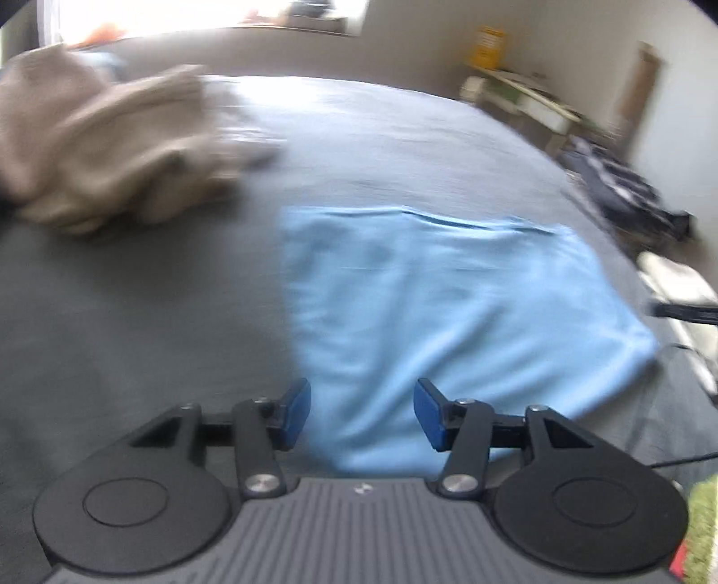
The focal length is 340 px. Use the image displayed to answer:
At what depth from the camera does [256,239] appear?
0.311 meters

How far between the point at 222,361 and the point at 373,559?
0.210 m

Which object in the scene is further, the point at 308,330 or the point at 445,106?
the point at 445,106

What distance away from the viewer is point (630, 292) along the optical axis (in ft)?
1.456

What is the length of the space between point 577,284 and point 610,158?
48.4 centimetres

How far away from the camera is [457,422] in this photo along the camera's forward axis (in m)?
0.096

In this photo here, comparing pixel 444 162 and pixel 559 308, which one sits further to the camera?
pixel 444 162

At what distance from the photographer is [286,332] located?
0.832 feet

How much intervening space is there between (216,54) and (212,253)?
5.017 feet

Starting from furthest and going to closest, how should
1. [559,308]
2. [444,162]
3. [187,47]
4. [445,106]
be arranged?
[187,47], [445,106], [444,162], [559,308]

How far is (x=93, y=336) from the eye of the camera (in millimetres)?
201

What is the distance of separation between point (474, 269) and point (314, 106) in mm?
505

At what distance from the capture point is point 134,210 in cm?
28.8

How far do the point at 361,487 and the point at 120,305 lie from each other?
10.42 inches

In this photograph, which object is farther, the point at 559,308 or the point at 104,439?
the point at 559,308

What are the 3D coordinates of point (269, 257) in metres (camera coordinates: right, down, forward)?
(-0.086, -0.041, 0.299)

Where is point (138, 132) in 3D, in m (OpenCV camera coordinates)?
(-0.257, -0.195, 0.282)

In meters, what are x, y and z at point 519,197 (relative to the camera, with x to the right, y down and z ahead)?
(0.289, -0.192, 0.541)

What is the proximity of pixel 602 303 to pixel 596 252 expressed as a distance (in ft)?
0.555

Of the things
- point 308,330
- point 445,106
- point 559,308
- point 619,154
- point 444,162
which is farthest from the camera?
point 619,154

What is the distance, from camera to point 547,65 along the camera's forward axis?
5.064ft

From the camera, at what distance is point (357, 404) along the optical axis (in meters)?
0.224

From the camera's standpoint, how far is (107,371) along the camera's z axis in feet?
0.622
